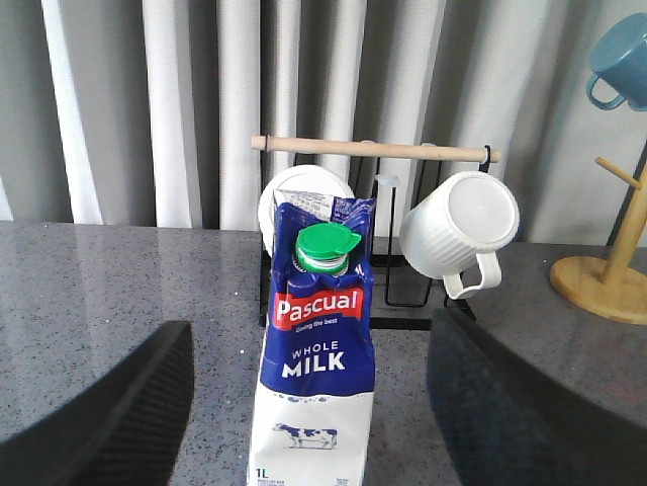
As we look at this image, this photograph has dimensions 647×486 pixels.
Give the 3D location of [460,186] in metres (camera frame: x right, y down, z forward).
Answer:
(0.121, -0.030, 0.442)

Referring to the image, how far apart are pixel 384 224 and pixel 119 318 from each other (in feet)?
1.186

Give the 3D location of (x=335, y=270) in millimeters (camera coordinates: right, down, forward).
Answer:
(6, 27, 264)

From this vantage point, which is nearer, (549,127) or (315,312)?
(315,312)

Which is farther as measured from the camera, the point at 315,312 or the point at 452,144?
the point at 452,144

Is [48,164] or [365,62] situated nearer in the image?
[365,62]

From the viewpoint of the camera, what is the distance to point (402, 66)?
59.1 centimetres

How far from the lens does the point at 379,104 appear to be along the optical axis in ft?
2.076

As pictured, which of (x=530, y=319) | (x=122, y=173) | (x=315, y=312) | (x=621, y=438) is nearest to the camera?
(x=621, y=438)

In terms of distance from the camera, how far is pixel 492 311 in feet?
1.846

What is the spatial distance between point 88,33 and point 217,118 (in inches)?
6.64

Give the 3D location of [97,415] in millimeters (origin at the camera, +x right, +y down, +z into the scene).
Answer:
(-33, 29, 74)

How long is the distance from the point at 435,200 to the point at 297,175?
12.6cm

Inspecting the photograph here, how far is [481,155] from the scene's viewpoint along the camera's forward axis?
0.495m

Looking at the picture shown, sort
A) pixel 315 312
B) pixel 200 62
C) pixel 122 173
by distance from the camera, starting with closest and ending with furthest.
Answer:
pixel 315 312, pixel 200 62, pixel 122 173

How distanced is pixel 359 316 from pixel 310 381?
45 mm

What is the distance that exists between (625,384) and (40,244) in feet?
2.142

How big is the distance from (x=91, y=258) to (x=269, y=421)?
0.389m

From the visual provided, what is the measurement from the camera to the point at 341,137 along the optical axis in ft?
2.033

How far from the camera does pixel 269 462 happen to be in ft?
1.026

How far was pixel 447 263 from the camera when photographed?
468 mm

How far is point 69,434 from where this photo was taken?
0.069 metres

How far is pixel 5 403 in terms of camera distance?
392mm
